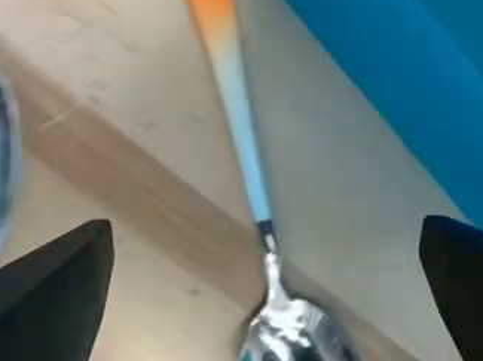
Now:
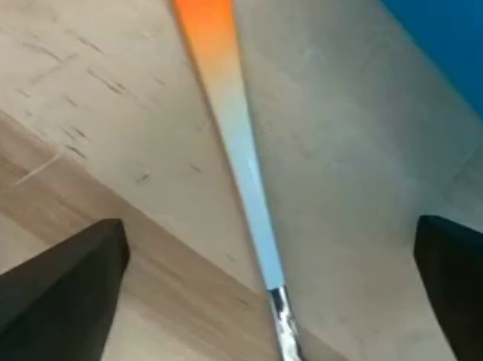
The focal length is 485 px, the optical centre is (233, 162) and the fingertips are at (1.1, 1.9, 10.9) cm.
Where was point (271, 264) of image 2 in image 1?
[260, 202]
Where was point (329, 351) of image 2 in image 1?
[306, 279]
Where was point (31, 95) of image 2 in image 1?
[59, 52]
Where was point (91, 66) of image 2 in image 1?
[110, 29]
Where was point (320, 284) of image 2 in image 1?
[300, 222]
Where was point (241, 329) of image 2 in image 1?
[233, 257]
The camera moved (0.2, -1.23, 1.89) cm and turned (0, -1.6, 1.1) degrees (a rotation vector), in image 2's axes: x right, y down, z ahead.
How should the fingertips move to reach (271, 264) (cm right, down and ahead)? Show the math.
In image 1: (260, 202)
Lens distortion: small
Corrected for the turn = (260, 202) rotated by (0, 1.6, -1.1) degrees = (274, 201)
Shift in y = 201 - 264 = -63 px
Pixels from centre = 201 - 162 = 39 px
Depth = (focal length * move down - pixels from centre * move ahead) / shift = (485 * (-1.23) - 39 * 1.89) / (-63) = (-596.55 - 73.71) / (-63) = -670.26 / (-63) = 10.6 cm
Right of the camera = (x - centre x) * depth / focal length = (271 - 233) * 10.6 / 485 = 0.8 cm
Down from the camera = (y - centre y) * depth / focal length = (264 - 162) * 10.6 / 485 = 2.2 cm
From the fingertips = (right, down, depth) - fingertips = (0.8, 2.2, 10.6) - (1.1, 1.9, 10.9) = (-0.3, 0.3, -0.3) cm
Between the fingers? yes
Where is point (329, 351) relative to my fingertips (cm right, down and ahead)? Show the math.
In image 1: (306, 279)
Lens distortion: small
Corrected for the turn = (306, 279) rotated by (0, 1.6, -1.1) degrees = (322, 278)
Shift in y = 278 - 351 = -73 px
Pixels from centre = 278 - 162 = 116 px
Depth = (focal length * move down - pixels from centre * move ahead) / shift = (485 * (-1.23) - 116 * 1.89) / (-73) = (-596.55 - 219.24) / (-73) = -815.79 / (-73) = 11.2 cm
Right of the camera = (x - centre x) * depth / focal length = (329 - 233) * 11.2 / 485 = 2.2 cm
Down from the camera = (y - centre y) * depth / focal length = (351 - 162) * 11.2 / 485 = 4.4 cm
From the fingertips = (right, down, depth) - fingertips = (2.2, 4.4, 11.2) - (1.1, 1.9, 10.9) = (1.1, 2.5, 0.3) cm
Between the fingers? no
